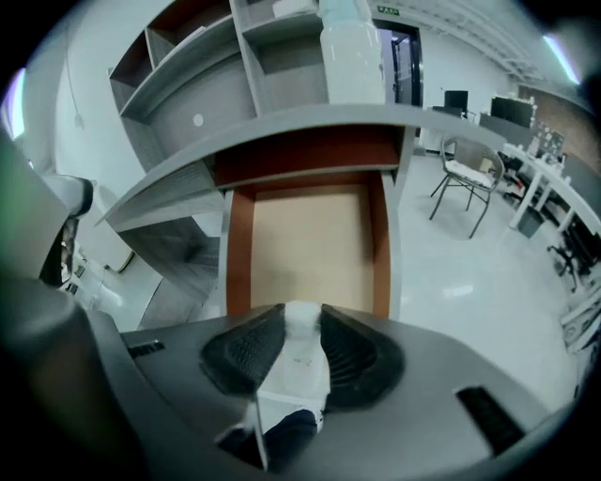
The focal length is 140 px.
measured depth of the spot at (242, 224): 16.8 cm
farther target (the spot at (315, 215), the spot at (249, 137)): the spot at (315, 215)
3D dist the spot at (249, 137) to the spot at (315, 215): 11.4 cm
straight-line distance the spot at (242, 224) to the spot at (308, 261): 9.3 cm
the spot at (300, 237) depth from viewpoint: 17.4 cm
